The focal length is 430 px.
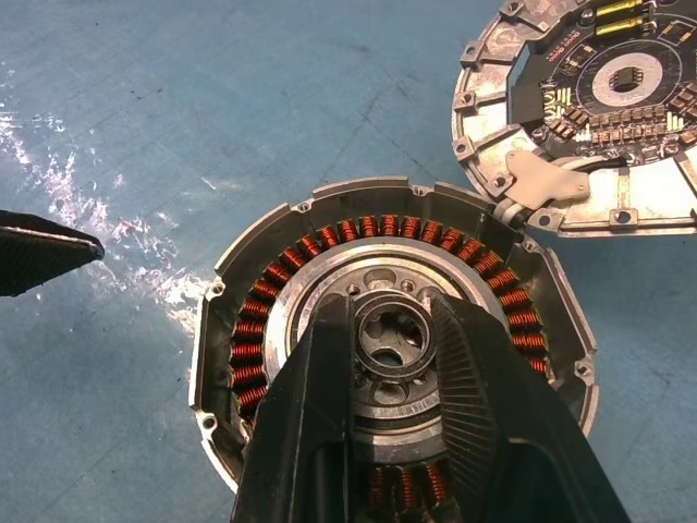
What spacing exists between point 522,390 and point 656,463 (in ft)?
0.27

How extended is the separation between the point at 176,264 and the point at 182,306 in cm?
2.0

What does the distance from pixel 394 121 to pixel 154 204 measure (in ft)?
0.38

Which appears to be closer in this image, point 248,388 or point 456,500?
point 456,500

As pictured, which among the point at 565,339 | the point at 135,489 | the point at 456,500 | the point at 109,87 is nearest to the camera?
the point at 456,500

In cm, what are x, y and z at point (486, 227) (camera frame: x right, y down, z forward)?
(4.0, -1.0, 12.0)

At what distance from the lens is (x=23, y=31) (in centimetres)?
28.5

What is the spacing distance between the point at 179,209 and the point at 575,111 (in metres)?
0.15

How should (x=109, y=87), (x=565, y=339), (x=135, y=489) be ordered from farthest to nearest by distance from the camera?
(x=109, y=87) > (x=135, y=489) > (x=565, y=339)

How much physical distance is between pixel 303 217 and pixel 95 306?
98 millimetres

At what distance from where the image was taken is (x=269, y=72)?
0.766 feet

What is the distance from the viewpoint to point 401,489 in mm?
86

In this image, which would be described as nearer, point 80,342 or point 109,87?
point 80,342

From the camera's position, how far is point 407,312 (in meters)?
0.10

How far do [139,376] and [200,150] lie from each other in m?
0.11

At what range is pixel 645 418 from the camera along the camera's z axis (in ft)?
0.39

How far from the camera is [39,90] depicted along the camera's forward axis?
24.4cm

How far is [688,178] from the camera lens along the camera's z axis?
9.8cm

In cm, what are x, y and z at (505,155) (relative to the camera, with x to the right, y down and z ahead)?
(4.6, -3.0, 12.2)

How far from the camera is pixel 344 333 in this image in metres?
0.08

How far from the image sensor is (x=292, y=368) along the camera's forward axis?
0.237 ft

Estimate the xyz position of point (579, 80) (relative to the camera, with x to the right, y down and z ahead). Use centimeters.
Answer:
(6.9, -5.3, 12.4)

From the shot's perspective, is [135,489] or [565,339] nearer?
[565,339]
